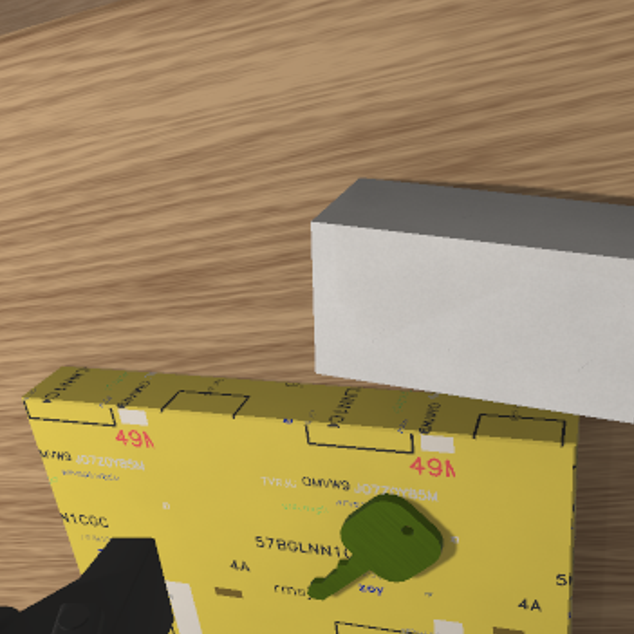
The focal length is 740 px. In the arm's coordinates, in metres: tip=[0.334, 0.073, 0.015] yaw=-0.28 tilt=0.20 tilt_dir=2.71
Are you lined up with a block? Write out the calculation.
Block: pixel (488, 295)
Spot straight below the gripper: (509, 349)
Error right in the image ≈ -0.002 m
Error up in the image ≈ 0.035 m
Image right, in the arm's axes = (cos(yaw), sin(yaw)) = (cos(-0.28), sin(-0.28)) = (0.961, -0.276)
Image up, in the arm's axes = (-sin(yaw), cos(yaw)) = (0.276, 0.961)
Move = error right · image right + error up · image up = -0.002 · (0.961, -0.276) + 0.035 · (0.276, 0.961) = (0.008, 0.034) m
Goal = tip + move = (0.334, 0.073) + (0.008, 0.034) = (0.342, 0.107) m
Distance to move = √(0.008² + 0.034²) = 0.035 m
Lined up (within 0.02 m)? 0.035 ≥ 0.02, so no
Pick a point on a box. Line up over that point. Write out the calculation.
Box: pixel (277, 522)
Spot straight below the gripper: (509, 349)
Error right in the image ≈ -0.072 m
Error up in the image ≈ -0.061 m
Image right, in the arm's axes = (cos(yaw), sin(yaw)) = (cos(-0.28), sin(-0.28)) = (0.961, -0.276)
Image up, in the arm's axes = (-sin(yaw), cos(yaw)) = (0.276, 0.961)
Move = error right · image right + error up · image up = -0.072 · (0.961, -0.276) + (-0.061) · (0.276, 0.961) = (-0.086, -0.039) m
Goal = tip + move = (0.334, 0.073) + (-0.086, -0.039) = (0.248, 0.034) m
Distance to move = √((-0.086)² + (-0.039)²) = 0.094 m
Lined up before moving (within 0.02 m)? 0.094 ≥ 0.02, so no
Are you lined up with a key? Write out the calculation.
Key: pixel (382, 544)
Spot straight below the gripper: (509, 349)
Error right in the image ≈ -0.035 m
Error up in the image ≈ -0.060 m
Image right, in the arm's axes = (cos(yaw), sin(yaw)) = (cos(-0.28), sin(-0.28)) = (0.961, -0.276)
Image up, in the arm's axes = (-sin(yaw), cos(yaw)) = (0.276, 0.961)
Move = error right · image right + error up · image up = -0.035 · (0.961, -0.276) + (-0.060) · (0.276, 0.961) = (-0.050, -0.048) m
Goal = tip + move = (0.334, 0.073) + (-0.050, -0.048) = (0.284, 0.025) m
Distance to move = √((-0.050)² + (-0.048)²) = 0.069 m
Lined up (within 0.02 m)? 0.069 ≥ 0.02, so no
